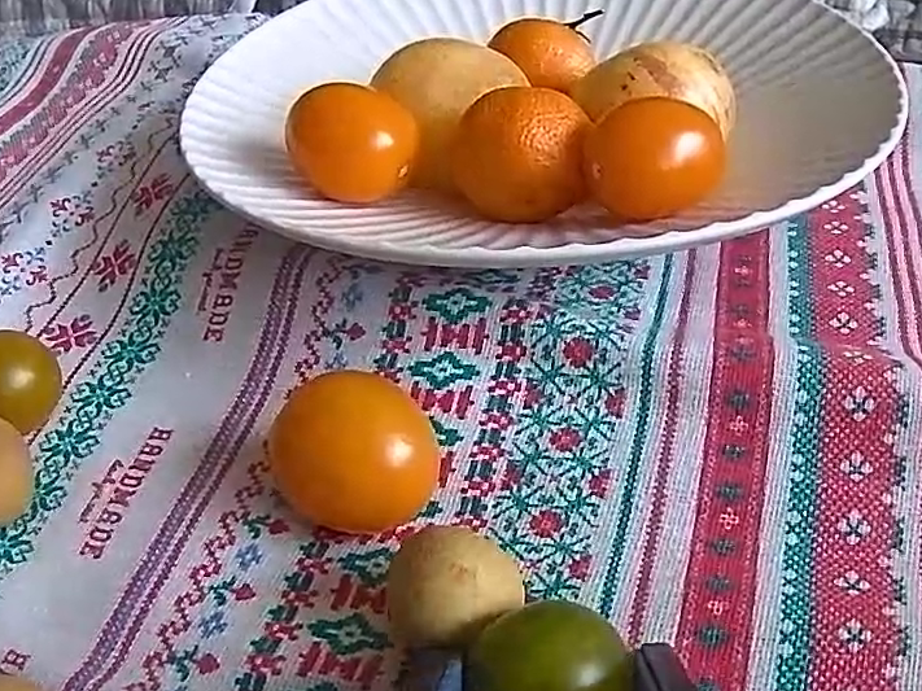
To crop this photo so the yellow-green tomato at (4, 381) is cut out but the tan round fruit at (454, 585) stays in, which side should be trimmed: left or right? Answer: left
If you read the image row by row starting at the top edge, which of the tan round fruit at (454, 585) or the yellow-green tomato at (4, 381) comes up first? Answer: the yellow-green tomato
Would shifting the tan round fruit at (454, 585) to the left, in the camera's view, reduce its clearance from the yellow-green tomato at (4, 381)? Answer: yes
